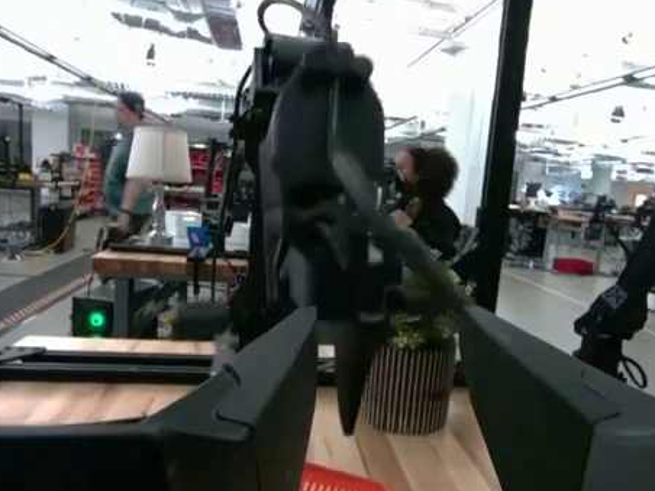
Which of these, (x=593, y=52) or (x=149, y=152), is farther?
(x=593, y=52)

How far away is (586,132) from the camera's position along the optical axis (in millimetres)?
4822

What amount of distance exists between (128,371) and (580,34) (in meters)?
4.833

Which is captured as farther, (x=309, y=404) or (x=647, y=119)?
(x=647, y=119)

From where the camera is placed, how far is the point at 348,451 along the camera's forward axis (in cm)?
55.9

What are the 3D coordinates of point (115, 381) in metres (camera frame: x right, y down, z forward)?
(-0.311, 0.200, 0.702)

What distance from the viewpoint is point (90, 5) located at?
466.7 centimetres

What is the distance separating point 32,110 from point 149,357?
17.342ft

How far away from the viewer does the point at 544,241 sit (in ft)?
17.360

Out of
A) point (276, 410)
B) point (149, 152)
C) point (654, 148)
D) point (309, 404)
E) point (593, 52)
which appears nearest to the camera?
point (276, 410)

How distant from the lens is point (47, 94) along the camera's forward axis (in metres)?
4.963

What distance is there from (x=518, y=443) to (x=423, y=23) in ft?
15.880

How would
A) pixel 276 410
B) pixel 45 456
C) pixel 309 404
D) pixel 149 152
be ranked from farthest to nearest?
1. pixel 149 152
2. pixel 309 404
3. pixel 276 410
4. pixel 45 456

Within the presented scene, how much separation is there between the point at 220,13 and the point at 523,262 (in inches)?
166.75

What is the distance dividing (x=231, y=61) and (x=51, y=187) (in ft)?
7.521

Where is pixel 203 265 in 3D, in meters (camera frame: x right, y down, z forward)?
(-0.441, 0.073, 1.706)

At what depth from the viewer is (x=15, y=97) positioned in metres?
4.987

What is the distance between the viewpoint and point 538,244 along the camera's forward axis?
5311 millimetres

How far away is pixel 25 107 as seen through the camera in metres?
4.992

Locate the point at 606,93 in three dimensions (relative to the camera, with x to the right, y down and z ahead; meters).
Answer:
(2.916, -1.591, 4.727)

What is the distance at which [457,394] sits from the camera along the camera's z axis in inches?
29.01

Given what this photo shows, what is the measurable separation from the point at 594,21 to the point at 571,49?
36.1cm
